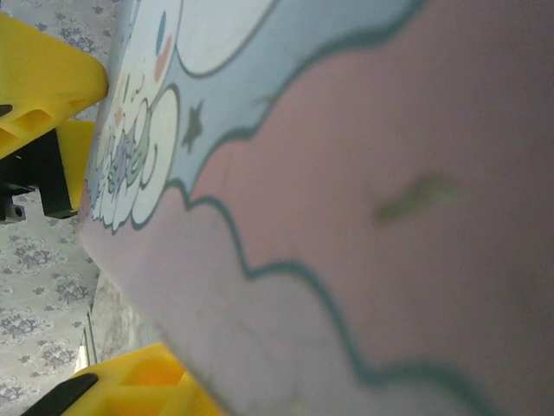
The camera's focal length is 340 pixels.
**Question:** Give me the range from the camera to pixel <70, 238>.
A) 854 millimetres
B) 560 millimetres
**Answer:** B

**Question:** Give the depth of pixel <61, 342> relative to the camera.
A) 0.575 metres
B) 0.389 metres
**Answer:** A

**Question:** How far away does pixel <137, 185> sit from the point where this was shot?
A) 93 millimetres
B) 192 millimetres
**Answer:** A

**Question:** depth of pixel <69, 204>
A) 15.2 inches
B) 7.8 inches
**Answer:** B

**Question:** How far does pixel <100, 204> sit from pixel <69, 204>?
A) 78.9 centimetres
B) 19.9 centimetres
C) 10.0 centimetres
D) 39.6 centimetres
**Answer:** C

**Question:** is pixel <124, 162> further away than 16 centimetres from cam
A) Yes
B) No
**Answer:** B

